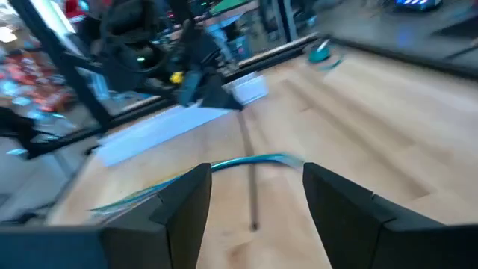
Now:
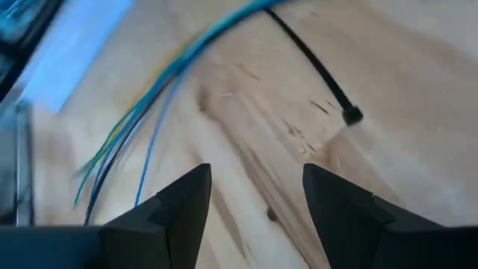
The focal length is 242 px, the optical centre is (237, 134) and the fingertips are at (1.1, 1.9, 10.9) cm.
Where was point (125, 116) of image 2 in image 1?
[146, 188]
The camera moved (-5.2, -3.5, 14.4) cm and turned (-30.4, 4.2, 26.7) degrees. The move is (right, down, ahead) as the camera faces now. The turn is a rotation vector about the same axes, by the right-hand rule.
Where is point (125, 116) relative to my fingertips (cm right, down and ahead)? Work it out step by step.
Same point in image 1: (146, 188)
Lens distortion: small, but the shift is too small to rely on once the turn is undone
Estimated depth: about 27.3 cm
Right of the camera: about -12.8 cm
Down from the camera: about -2.1 cm
Offset = (right, down, depth) - fingertips = (-12.8, -2.1, 27.3) - (1.1, 1.9, 10.9) = (-13.9, -4.0, 16.4) cm
Between the fingers? no
